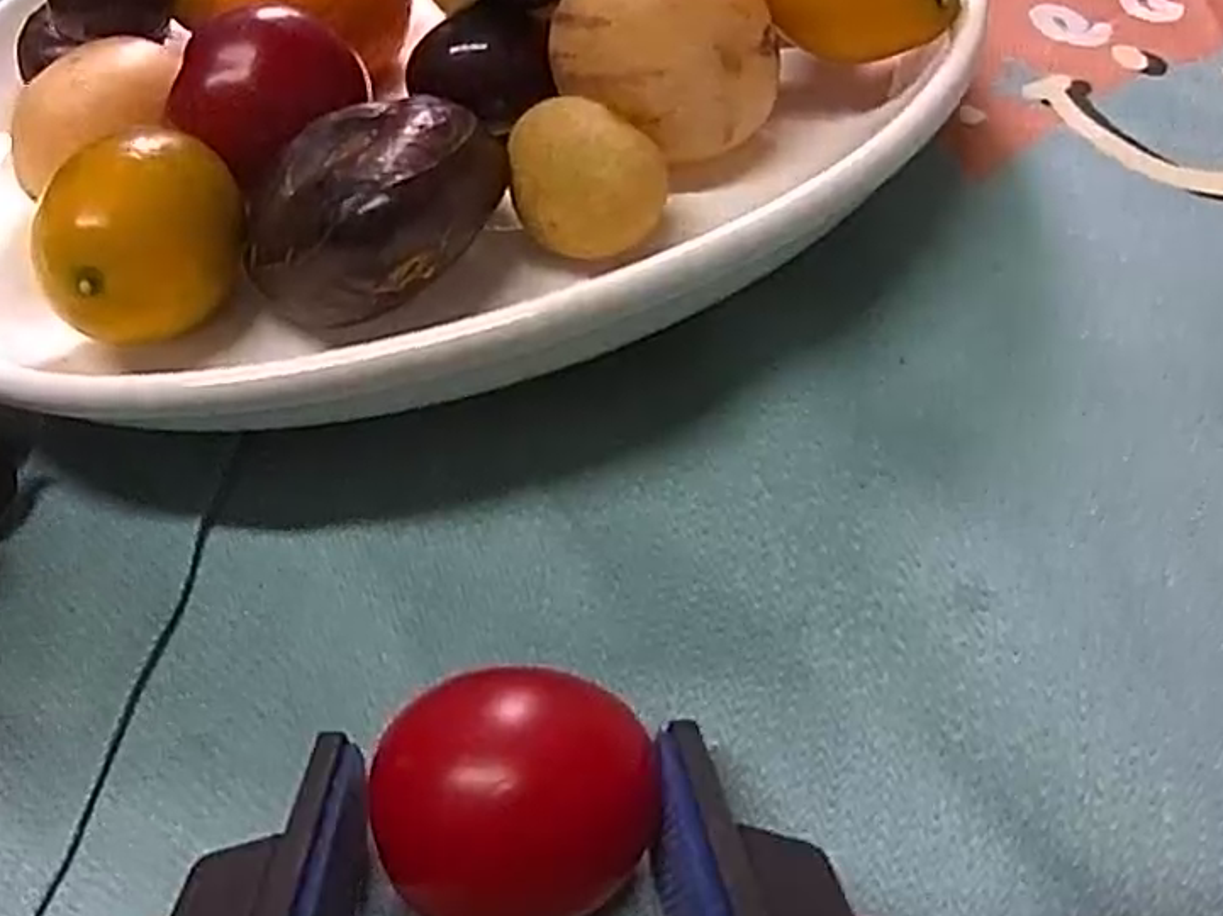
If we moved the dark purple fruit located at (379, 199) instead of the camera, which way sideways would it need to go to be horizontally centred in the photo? right
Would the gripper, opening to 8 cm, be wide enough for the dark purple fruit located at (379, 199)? yes
